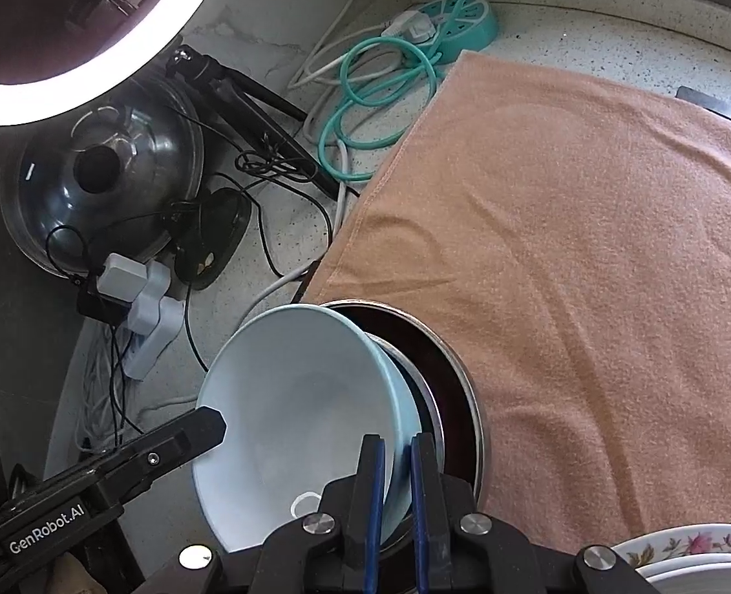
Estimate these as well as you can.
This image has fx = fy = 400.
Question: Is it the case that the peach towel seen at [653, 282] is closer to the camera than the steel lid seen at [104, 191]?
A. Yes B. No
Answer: A

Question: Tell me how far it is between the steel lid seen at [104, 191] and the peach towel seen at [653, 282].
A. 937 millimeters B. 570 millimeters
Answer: B

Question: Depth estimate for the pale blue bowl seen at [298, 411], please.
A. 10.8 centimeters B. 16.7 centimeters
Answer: B

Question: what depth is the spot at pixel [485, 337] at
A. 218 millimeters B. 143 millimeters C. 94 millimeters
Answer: A

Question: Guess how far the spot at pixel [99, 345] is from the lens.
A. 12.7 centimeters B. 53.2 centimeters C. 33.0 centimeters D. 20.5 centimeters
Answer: B

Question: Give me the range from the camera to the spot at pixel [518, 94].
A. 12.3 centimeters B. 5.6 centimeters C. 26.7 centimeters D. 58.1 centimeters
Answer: C

